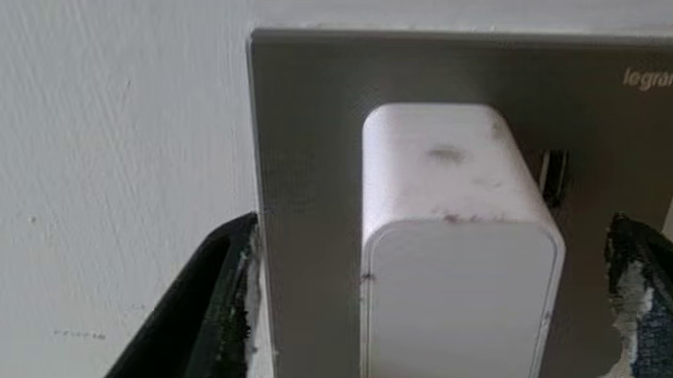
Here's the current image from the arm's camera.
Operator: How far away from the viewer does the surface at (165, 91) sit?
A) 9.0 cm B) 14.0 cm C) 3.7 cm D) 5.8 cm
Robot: B) 14.0 cm
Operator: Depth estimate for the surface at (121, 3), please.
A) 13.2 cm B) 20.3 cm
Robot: A) 13.2 cm
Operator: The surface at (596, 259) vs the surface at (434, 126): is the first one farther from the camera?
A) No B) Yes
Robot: B) Yes
